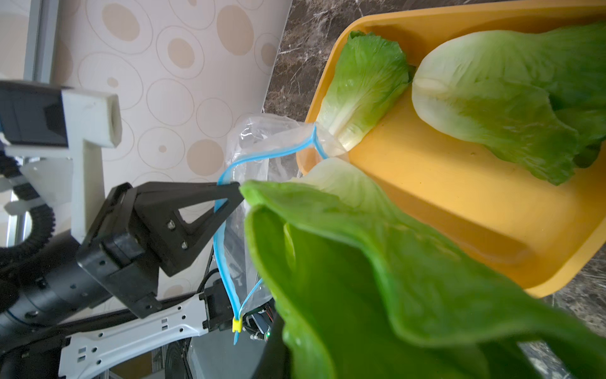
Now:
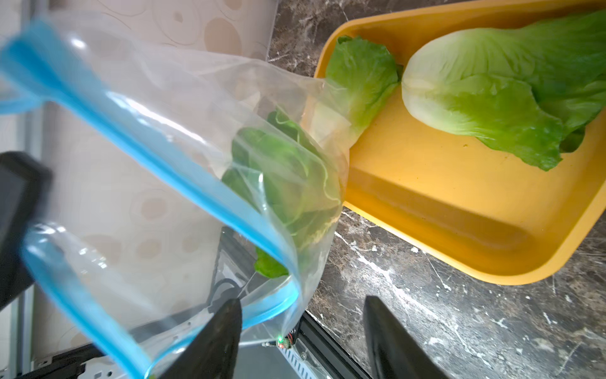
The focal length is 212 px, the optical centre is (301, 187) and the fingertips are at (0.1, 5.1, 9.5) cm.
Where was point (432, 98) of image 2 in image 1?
[443, 100]
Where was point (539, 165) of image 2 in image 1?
[549, 179]
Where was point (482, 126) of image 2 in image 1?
[492, 134]
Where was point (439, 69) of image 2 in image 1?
[452, 70]
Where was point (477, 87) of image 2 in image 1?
[491, 91]
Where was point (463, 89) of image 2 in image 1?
[476, 93]
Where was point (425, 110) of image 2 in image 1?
[435, 113]
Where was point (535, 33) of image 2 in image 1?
[557, 39]
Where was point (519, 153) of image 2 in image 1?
[529, 164]
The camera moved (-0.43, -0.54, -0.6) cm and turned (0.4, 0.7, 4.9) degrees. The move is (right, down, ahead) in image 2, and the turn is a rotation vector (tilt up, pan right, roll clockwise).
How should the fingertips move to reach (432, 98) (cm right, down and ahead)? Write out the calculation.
In image 1: (443, 100)
Lens distortion: small
With the camera's turn undone = (443, 100) rotated by (-0.4, -0.7, -4.9) degrees = (431, 91)
Parallax in y = 91 - 98 = -7 px, too small to triangulate
Estimated depth ≈ 24.5 cm
Right of the camera ≈ 15.2 cm
Down from the camera ≈ -9.7 cm
Offset = (right, down, depth) - fingertips = (15.2, -9.7, 24.5) - (0.1, 5.1, 9.5) = (15.1, -14.8, 15.0) cm
Would closing now pinch that exact spot? no
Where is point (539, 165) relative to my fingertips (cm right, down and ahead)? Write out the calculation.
In image 1: (549, 179)
Lens distortion: small
With the camera's turn undone = (549, 179) rotated by (-0.4, -0.7, -4.9) degrees = (541, 160)
Parallax in y = 160 - 165 = -5 px, too small to triangulate
Estimated depth ≈ 20.3 cm
Right of the camera ≈ 22.9 cm
Down from the camera ≈ -2.0 cm
Offset = (right, down, depth) - fingertips = (22.9, -2.0, 20.3) - (0.1, 5.1, 9.5) = (22.8, -7.1, 10.8) cm
Would closing now pinch that exact spot? no
